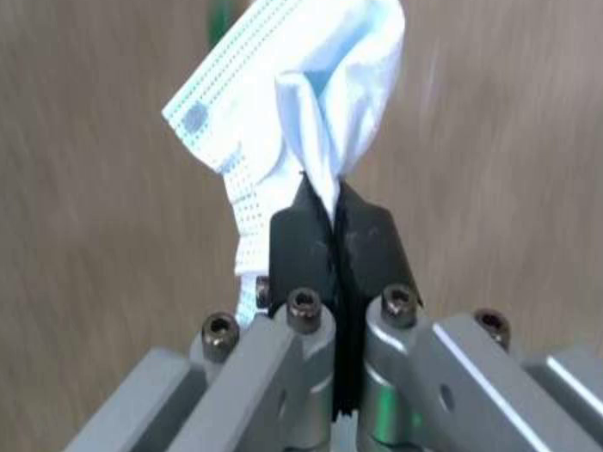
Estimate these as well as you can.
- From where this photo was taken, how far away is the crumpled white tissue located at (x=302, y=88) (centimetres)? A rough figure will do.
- 12 centimeters
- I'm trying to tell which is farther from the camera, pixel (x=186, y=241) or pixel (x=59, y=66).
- pixel (x=59, y=66)
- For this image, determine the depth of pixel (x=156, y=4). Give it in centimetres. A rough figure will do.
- 32 centimeters
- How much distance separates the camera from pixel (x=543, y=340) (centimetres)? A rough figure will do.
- 22 centimeters
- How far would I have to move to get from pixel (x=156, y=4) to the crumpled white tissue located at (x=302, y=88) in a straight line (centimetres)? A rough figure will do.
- 25 centimeters
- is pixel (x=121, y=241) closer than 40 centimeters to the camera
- yes
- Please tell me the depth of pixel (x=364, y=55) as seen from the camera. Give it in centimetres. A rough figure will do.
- 12 centimeters
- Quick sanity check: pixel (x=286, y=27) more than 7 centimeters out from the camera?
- yes
